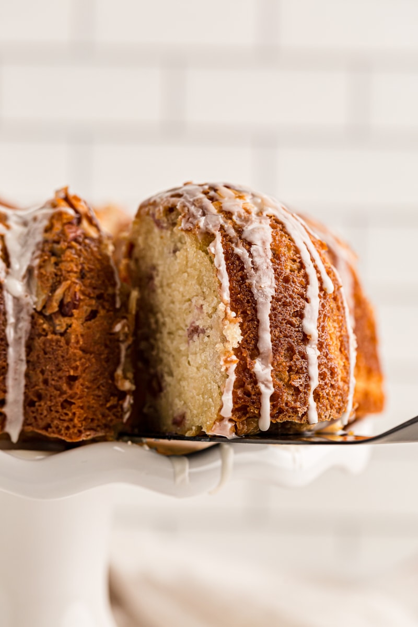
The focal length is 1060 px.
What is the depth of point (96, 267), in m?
0.39
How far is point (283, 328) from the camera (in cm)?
35.7
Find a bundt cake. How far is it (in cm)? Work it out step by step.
Position in the image: (236, 316)
Edge pixels: (174, 188), (287, 424)
Span in the image = √((287 − 174)² + (424 − 188)²) = 262 px
Real span ≈ 9.0 cm
Distance from the camera = focal length × real span ÷ span in the image = 1060 × 9.0 ÷ 262 = 36.4 cm
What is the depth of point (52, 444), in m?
0.38
